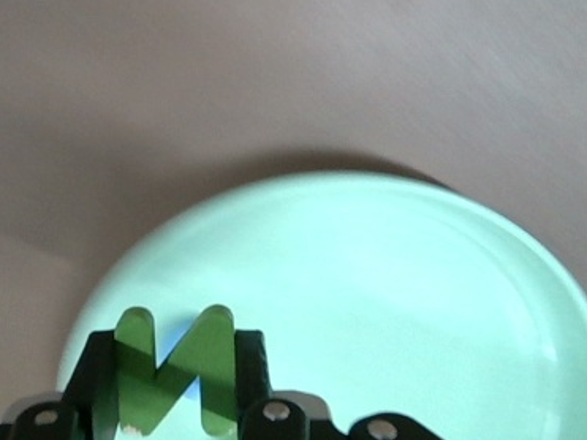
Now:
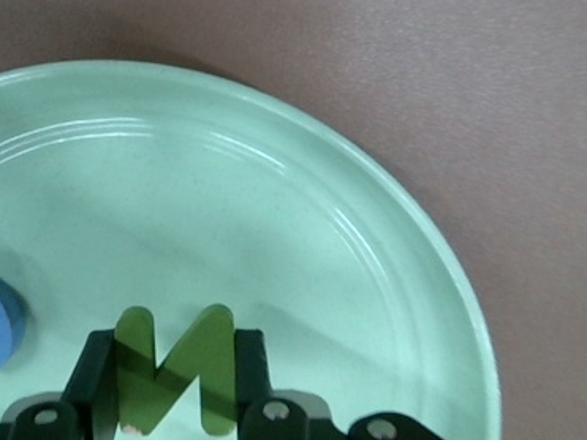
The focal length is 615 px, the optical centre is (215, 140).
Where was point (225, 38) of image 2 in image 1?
[398, 138]
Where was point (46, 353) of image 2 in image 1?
hidden
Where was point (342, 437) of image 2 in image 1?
on the gripper
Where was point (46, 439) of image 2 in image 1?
on the gripper
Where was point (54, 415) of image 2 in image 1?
on the gripper
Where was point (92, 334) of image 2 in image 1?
on the gripper
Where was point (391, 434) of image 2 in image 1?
on the gripper
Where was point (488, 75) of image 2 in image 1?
out of view
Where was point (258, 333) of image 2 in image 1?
on the gripper
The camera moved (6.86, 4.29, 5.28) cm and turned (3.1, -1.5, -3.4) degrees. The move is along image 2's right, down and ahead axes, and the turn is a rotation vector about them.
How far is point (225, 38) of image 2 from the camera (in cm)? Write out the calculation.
In image 1: (398, 138)
Lens distortion: small
Without the rotation = (398, 138) rotated by (-3.1, 1.5, 3.4) degrees = (415, 183)
Disparity in x = 415 − 225 = 190 px
Pixels from centre = 415 − 215 = 200 px
Depth = (focal length × move right − pixels from centre × move ahead) ÷ disparity = (615 × 6.86 − 200 × 5.28) ÷ 190 = (4218.9 − 1056) ÷ 190 = 3162.9 ÷ 190 = 16.6 cm
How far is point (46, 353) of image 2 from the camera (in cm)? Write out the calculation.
In image 1: hidden, so can't triangulate
Depth by eye ≈ 18.4 cm
